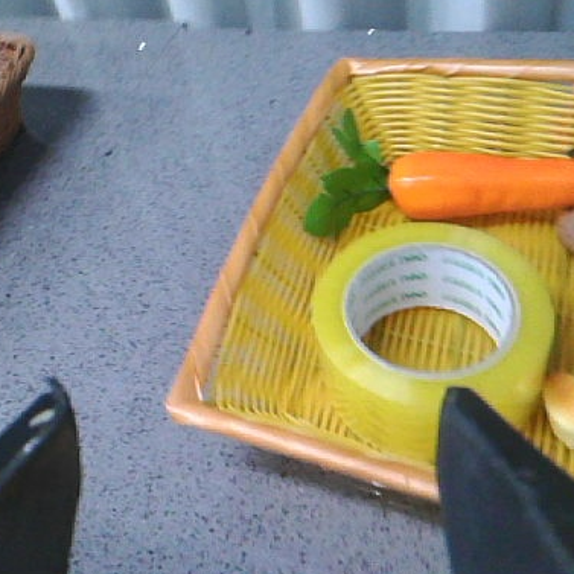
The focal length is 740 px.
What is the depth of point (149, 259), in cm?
49.4
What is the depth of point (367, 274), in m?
0.381
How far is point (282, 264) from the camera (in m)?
0.411
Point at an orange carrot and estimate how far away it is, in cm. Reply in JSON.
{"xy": [436, 184], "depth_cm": 43.7}
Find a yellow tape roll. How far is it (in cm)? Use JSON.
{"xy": [408, 265], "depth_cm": 38.9}
